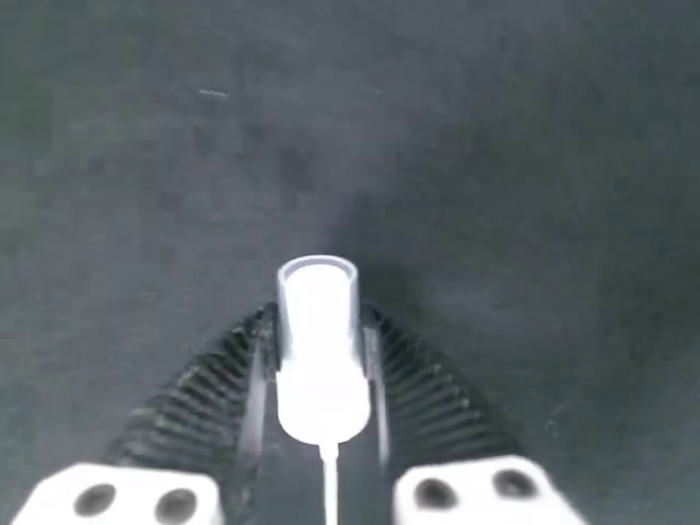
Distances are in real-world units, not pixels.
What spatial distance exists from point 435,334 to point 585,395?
0.05 metres

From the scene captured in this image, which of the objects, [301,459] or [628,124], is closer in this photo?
[628,124]

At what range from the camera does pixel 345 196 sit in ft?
0.41

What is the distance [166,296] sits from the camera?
5.49 inches

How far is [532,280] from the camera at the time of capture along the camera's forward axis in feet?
0.44

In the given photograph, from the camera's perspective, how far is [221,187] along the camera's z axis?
0.414 feet

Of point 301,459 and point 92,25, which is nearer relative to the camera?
point 92,25

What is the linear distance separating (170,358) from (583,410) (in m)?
0.13

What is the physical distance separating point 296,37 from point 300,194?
0.04 metres

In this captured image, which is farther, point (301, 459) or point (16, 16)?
point (301, 459)

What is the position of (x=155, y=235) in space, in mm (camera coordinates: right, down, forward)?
(-50, -5, 132)

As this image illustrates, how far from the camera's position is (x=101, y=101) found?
0.389 ft

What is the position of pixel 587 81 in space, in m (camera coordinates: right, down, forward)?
(0.056, -0.040, 0.114)

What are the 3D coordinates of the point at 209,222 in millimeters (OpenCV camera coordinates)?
(-35, -9, 130)

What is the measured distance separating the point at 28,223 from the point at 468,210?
0.12 metres

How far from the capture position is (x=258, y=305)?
5.51 inches

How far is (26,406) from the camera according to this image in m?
0.16

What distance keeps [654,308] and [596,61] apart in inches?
2.73

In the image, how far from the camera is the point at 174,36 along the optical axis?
4.43 inches

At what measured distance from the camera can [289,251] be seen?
133 millimetres
